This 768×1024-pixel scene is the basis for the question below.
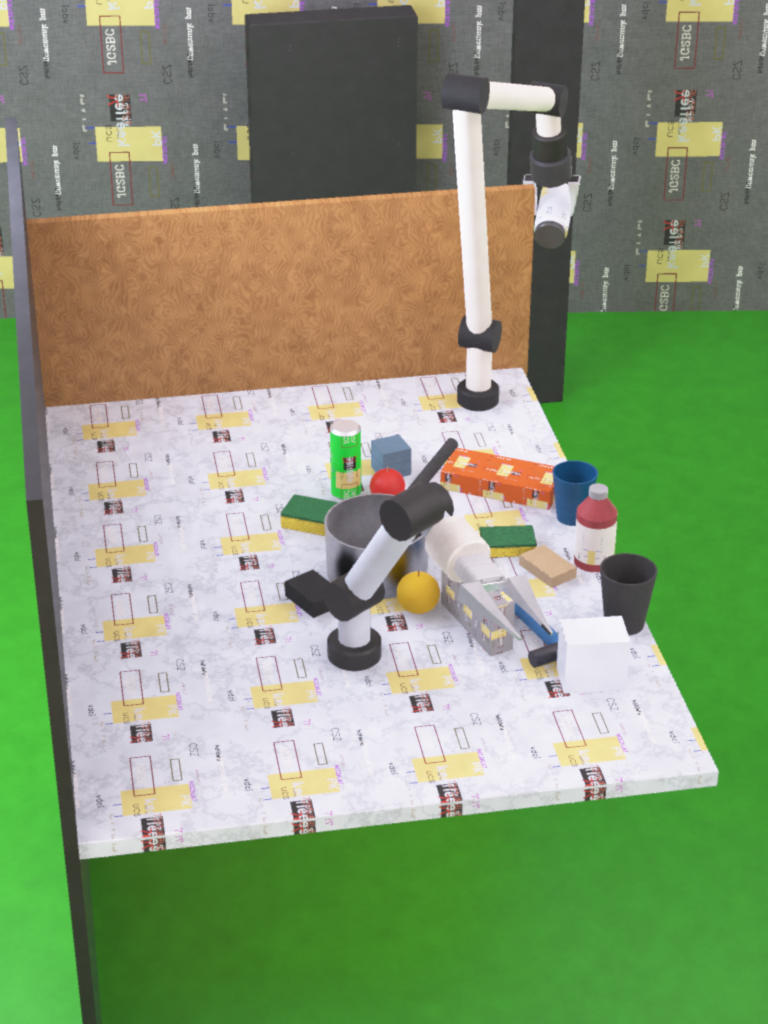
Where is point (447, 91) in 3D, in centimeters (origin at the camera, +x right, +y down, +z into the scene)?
(10.4, -68.8, 336.5)

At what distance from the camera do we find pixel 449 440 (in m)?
3.464

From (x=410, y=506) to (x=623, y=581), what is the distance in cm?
50.2

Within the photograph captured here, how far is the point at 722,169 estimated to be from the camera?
19.297ft

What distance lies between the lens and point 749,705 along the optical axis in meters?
4.518

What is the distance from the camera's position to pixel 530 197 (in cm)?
375.2

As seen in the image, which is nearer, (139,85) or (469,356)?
(469,356)

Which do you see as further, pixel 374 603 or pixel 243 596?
pixel 243 596

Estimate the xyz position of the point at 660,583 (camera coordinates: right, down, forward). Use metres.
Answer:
(0.661, 0.171, 4.916)

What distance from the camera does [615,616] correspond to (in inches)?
121.71

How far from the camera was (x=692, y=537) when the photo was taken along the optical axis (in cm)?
508.6

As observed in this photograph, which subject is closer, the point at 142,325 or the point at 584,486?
the point at 584,486

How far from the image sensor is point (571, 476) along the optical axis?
11.434ft

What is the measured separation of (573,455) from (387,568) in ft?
8.141

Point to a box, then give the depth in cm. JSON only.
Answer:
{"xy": [307, 592], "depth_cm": 325.0}

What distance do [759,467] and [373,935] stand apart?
6.527 ft

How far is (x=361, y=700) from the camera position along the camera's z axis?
3.065 m

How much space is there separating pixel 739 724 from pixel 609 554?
1253 millimetres
